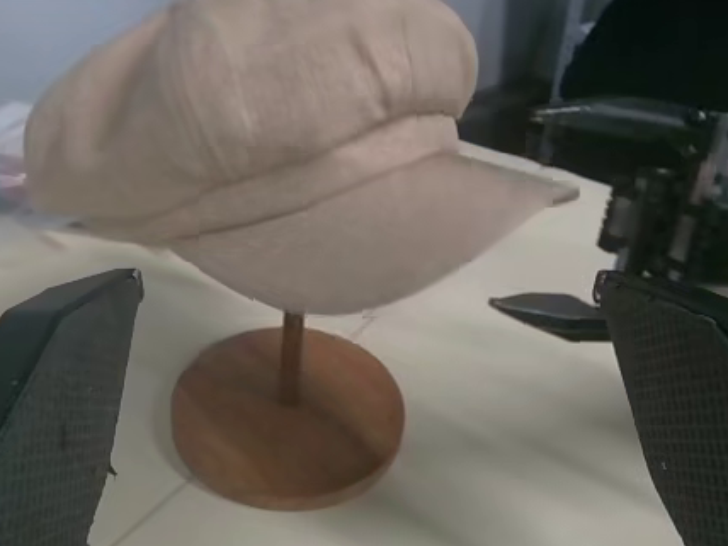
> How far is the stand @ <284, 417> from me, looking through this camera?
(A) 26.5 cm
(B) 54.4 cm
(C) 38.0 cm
C
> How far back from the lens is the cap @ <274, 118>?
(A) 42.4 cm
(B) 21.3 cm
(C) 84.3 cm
B
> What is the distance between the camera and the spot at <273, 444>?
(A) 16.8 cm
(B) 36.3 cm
B
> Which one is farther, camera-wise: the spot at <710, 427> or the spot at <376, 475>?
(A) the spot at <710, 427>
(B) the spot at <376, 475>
B
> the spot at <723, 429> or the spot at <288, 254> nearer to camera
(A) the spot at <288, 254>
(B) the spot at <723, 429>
B
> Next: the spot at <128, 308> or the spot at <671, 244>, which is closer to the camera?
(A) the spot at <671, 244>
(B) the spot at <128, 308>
B
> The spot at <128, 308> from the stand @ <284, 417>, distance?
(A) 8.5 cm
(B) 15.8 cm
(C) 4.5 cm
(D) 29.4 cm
D
